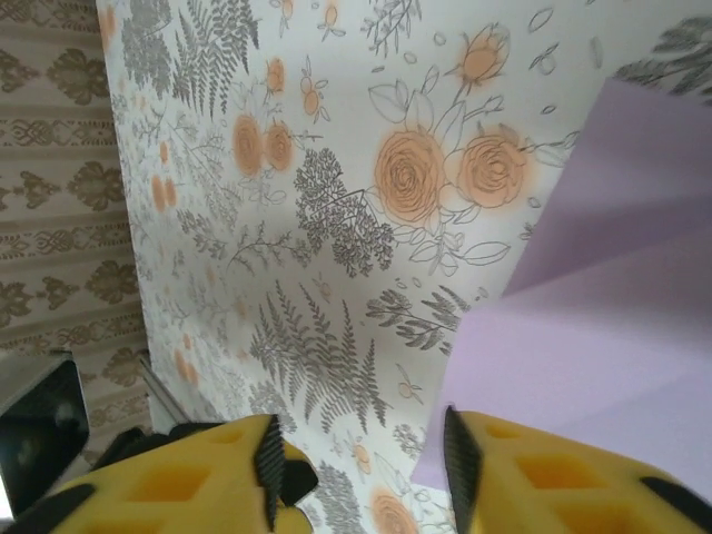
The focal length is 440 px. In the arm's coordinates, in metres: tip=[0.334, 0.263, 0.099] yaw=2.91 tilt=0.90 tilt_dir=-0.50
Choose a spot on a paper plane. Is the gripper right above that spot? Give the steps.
Paper plane: at (601, 312)
Where the gripper would land: (560, 329)
Error right in the image ≈ 0.012 m
Error up in the image ≈ 0.010 m
Image right, in the arm's axes = (cos(yaw), sin(yaw)) = (cos(2.91), sin(2.91)) = (-0.973, 0.230)
Image up, in the arm's axes = (-sin(yaw), cos(yaw)) = (-0.230, -0.973)
Move = error right × image right + error up × image up = 0.012 × (-0.973, 0.230) + 0.010 × (-0.230, -0.973) = (-0.014, -0.007) m
Goal = tip + move = (0.334, 0.263) + (-0.014, -0.007) = (0.320, 0.256) m
Distance to move = √((-0.014)² + (-0.007)²) = 0.016 m
Lined up (within 0.02 m)? 0.016 < 0.02, so yes
